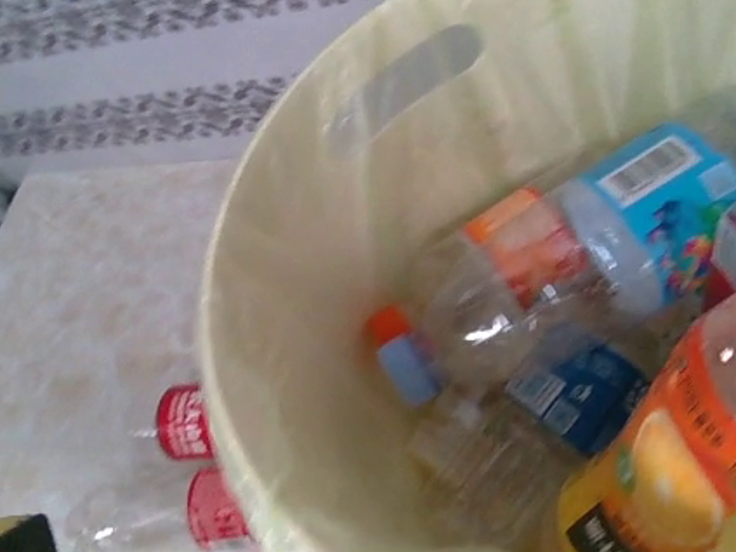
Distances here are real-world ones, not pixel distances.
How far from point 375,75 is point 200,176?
47.8 cm

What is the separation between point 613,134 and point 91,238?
60.2cm

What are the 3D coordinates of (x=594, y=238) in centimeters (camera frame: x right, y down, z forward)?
(10.2, -1.7, 30.5)

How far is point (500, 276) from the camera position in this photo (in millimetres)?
339

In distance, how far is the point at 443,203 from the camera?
37.4cm

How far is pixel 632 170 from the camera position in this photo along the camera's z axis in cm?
28.0

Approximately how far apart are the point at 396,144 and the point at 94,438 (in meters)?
0.455

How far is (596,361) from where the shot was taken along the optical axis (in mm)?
313

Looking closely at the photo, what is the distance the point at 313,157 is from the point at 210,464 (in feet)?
1.151

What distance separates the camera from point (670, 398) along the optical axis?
191 mm

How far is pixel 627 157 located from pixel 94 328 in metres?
0.576

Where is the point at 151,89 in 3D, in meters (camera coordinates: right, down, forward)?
(-0.207, -0.179, 0.662)

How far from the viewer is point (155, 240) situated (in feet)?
2.384

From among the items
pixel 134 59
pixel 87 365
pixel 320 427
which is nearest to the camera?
pixel 320 427

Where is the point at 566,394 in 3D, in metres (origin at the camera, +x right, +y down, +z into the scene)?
(0.092, 0.055, 0.312)

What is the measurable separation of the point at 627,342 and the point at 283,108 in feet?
0.616

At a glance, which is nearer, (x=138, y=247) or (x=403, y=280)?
(x=403, y=280)

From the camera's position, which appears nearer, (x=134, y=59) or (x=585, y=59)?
(x=585, y=59)

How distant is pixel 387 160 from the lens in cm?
33.7

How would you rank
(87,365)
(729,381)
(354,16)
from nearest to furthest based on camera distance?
(729,381) → (354,16) → (87,365)

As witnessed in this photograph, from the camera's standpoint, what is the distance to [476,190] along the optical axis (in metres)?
0.380

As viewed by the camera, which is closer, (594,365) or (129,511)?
(594,365)

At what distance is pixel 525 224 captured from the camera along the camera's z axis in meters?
0.342
